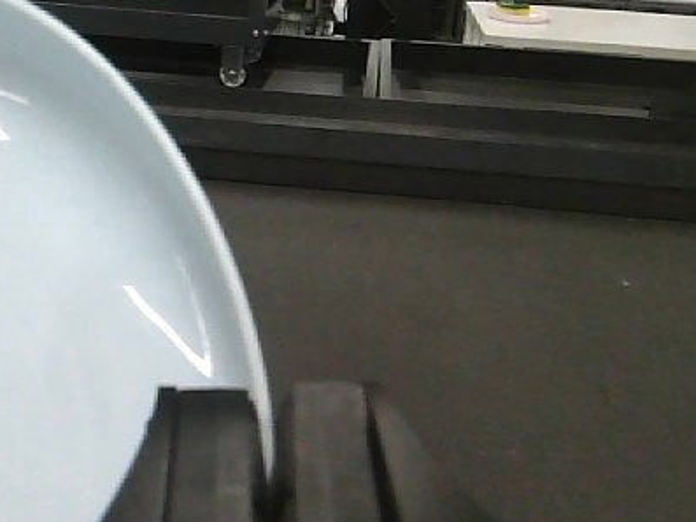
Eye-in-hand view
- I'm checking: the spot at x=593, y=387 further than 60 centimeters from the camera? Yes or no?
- yes
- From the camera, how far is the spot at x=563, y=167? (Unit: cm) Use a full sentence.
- Measured from the camera, the spot at x=563, y=167 is 103.3 centimeters away.
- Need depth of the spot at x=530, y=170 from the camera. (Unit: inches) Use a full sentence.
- The depth of the spot at x=530, y=170 is 40.9 inches.
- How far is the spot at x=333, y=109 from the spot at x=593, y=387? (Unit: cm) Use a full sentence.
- The spot at x=333, y=109 and the spot at x=593, y=387 are 66.4 centimeters apart.
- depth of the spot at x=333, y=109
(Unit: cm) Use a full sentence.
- From the viewpoint of this photo, the spot at x=333, y=109 is 126.3 centimeters away.
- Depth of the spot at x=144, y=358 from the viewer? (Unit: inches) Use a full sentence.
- The distance between the lens and the spot at x=144, y=358 is 6.0 inches.
